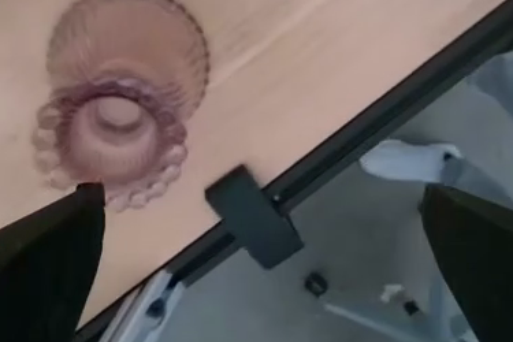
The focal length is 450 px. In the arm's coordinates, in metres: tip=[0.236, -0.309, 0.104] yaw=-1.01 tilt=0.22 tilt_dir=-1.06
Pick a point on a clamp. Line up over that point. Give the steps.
Clamp: pixel (253, 215)
Spot straight below the gripper: (203, 96)
Gap right in the picture ≈ 0.024 m
Gap up in the picture ≈ -0.063 m
Picture right, in the arm's axes = (cos(yaw), sin(yaw)) = (cos(-1.01), sin(-1.01)) = (0.532, -0.847)
Picture up, in the arm's axes = (-sin(yaw), cos(yaw)) = (0.847, 0.532)
Move = gap right · picture right + gap up · picture up = 0.024 · (0.532, -0.847) + (-0.063) · (0.847, 0.532) = (-0.041, -0.054) m
New position = tip + move = (0.236, -0.309) + (-0.041, -0.054) = (0.195, -0.363) m
Distance to move = √((-0.041)² + (-0.054)²) = 0.068 m
Lined up before moving (within 0.02 m)? 0.068 ≥ 0.02, so no
